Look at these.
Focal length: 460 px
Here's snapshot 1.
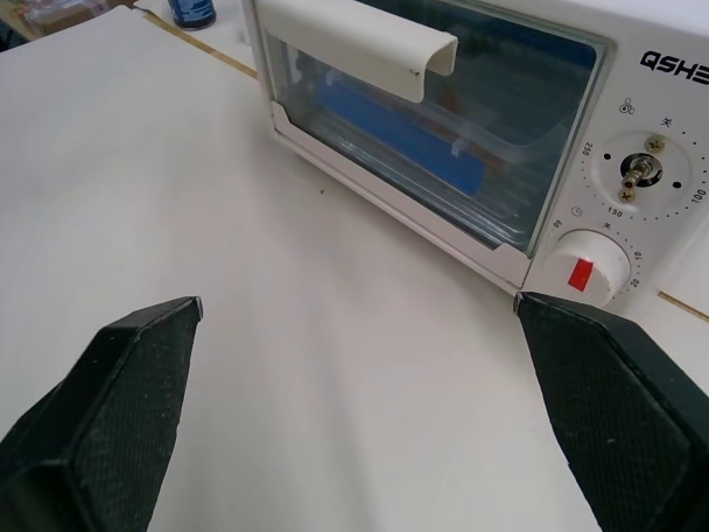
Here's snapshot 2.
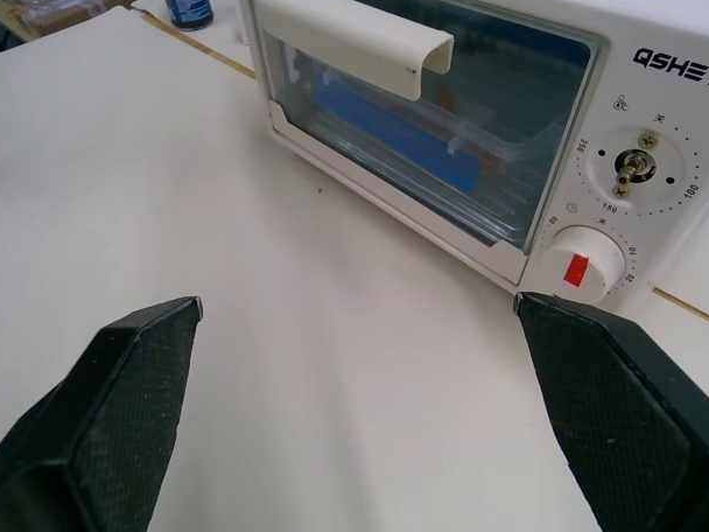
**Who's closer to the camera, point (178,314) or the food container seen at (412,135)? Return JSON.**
{"result": "point (178,314)"}

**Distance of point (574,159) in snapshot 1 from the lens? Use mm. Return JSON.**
{"result_mm": 217}

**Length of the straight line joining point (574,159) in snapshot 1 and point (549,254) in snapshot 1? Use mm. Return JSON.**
{"result_mm": 51}

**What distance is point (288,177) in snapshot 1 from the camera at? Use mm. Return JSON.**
{"result_mm": 420}

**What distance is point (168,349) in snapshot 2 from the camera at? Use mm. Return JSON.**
{"result_mm": 85}

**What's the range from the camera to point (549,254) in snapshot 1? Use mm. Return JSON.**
{"result_mm": 243}

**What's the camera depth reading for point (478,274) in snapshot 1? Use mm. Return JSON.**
{"result_mm": 334}

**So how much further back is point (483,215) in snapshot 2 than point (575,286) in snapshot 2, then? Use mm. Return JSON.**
{"result_mm": 54}

